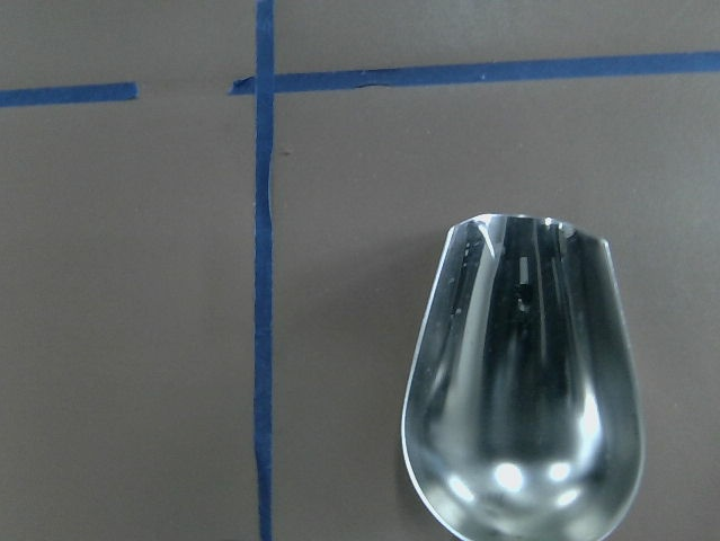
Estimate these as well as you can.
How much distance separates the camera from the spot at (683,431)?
24.9 cm
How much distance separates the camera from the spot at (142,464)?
28.0 cm
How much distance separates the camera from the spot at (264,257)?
27.6 cm
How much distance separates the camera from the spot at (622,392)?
24.8 cm
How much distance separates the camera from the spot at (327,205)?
27.2 cm
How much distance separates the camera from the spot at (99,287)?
28.6 cm
